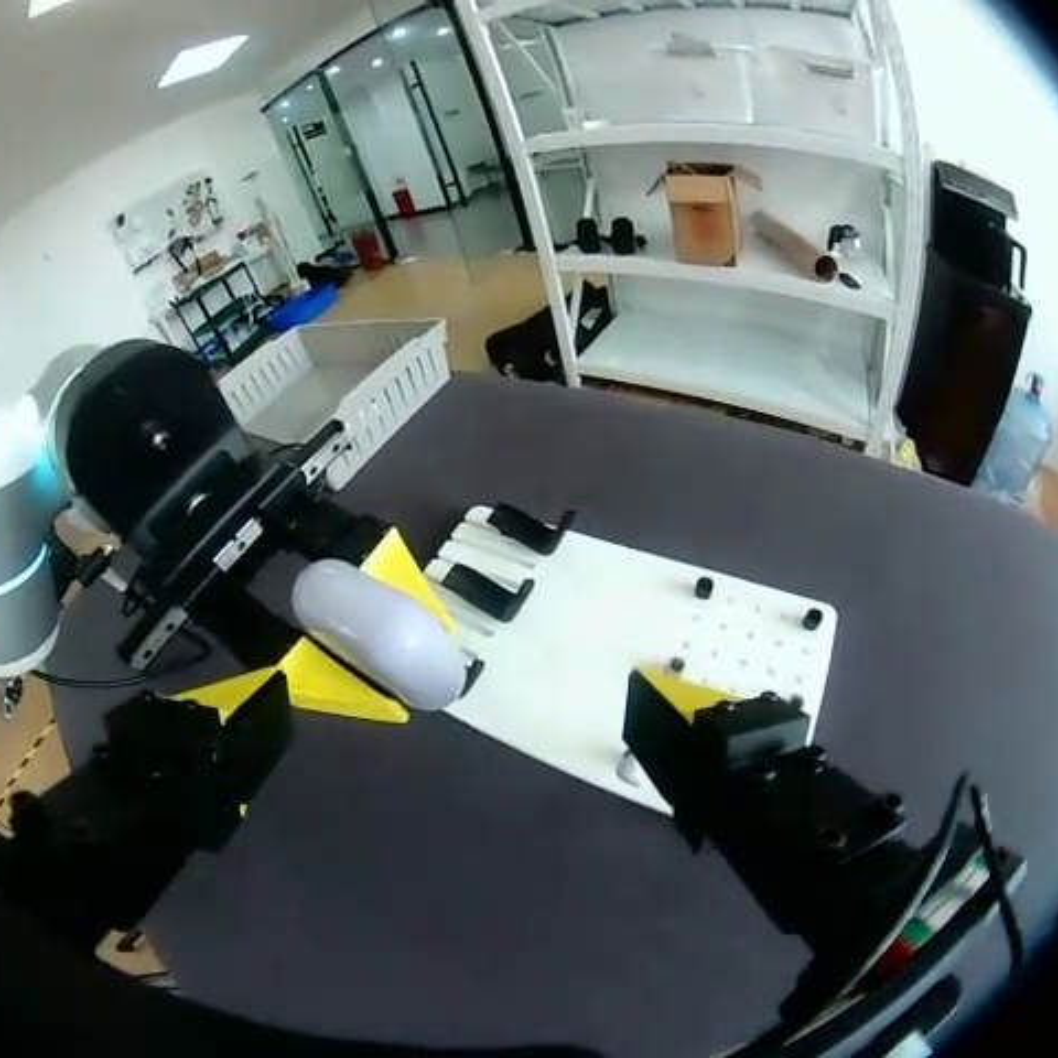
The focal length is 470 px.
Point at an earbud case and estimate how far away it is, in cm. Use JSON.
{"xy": [378, 631], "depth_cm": 11.1}
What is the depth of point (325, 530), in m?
0.162
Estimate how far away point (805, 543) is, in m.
0.280
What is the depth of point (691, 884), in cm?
16.6
